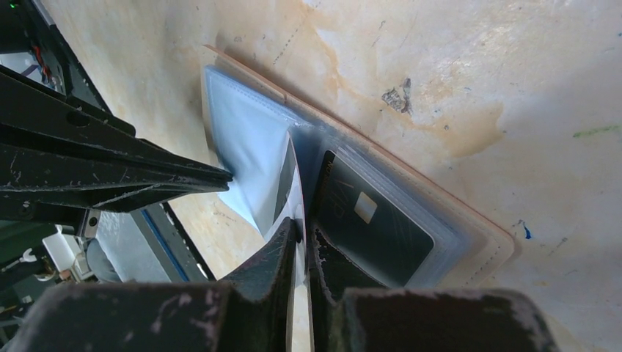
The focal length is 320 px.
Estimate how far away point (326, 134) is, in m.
0.127
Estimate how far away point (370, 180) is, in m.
0.115
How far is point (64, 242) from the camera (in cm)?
92.3
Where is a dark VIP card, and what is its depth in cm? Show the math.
Location: (370, 230)
Edge pixels: (318, 185), (416, 269)
Span in the image = sqrt((416 - 318)^2 + (269 - 185)^2) = 129 px
Real span: about 5.1 cm
Distance = focal length * real span / span in the image = 320 * 5.1 / 129 = 12.7 cm
